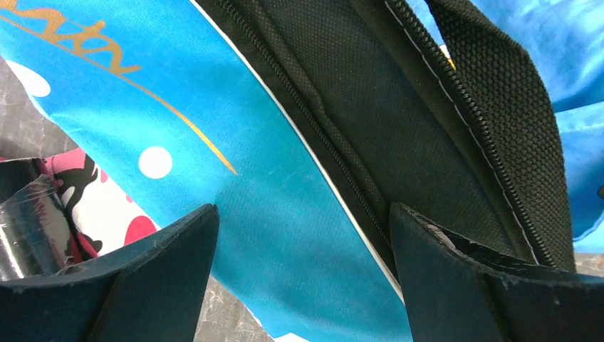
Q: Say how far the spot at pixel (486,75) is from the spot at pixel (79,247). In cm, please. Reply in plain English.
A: A straight line from the spot at pixel (486,75) to the spot at pixel (79,247) would be 34 centimeters long.
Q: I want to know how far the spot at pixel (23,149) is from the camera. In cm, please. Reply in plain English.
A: The distance from the camera to the spot at pixel (23,149) is 35 centimeters.
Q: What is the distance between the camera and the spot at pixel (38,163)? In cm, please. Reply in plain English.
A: By my estimate, the spot at pixel (38,163) is 26 centimeters from the camera.
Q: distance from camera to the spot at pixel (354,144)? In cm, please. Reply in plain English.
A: The spot at pixel (354,144) lies at roughly 12 centimeters from the camera.
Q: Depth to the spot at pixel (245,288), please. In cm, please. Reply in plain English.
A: The spot at pixel (245,288) is at a depth of 16 centimeters.
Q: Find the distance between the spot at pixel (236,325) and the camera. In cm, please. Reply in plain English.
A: From the viewpoint of this photo, the spot at pixel (236,325) is 28 centimeters away.
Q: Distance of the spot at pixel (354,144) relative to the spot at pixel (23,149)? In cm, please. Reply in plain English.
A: From the spot at pixel (23,149) to the spot at pixel (354,144) it is 41 centimeters.
